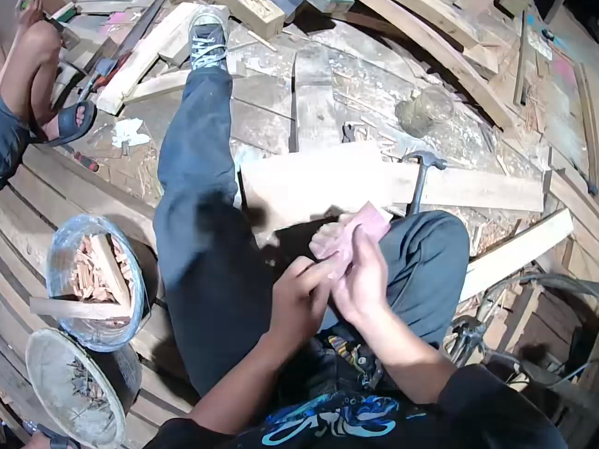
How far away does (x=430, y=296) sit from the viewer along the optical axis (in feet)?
1.430

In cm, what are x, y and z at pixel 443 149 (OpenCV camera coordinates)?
(42.1, -22.7, 73.6)

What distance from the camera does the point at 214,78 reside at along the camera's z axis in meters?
0.564

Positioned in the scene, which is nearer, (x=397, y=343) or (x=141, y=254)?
(x=397, y=343)

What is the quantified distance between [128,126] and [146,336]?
0.586 meters

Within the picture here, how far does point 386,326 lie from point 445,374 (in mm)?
130

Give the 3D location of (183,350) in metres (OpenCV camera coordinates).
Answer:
(-0.193, 0.203, 0.402)

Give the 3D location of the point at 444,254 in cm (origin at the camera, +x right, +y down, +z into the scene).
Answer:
(24.6, 4.9, 43.5)

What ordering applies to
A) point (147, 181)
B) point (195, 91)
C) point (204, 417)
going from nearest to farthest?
point (204, 417) < point (195, 91) < point (147, 181)

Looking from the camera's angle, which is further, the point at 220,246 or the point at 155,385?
the point at 155,385

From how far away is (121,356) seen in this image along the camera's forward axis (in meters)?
0.479

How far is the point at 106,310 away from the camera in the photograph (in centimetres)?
41.2

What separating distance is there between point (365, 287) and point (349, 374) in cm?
19.0

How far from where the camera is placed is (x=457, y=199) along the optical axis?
0.714 m

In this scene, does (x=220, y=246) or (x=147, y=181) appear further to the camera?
(x=147, y=181)

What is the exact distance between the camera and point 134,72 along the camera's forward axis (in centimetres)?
66.4

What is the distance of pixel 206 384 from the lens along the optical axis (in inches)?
16.14

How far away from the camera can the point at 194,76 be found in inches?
22.08

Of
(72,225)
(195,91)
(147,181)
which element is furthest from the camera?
(147,181)

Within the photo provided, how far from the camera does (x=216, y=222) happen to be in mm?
386

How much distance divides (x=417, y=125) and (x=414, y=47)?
1.038ft

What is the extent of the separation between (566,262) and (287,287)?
1041 millimetres

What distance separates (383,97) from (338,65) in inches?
6.51
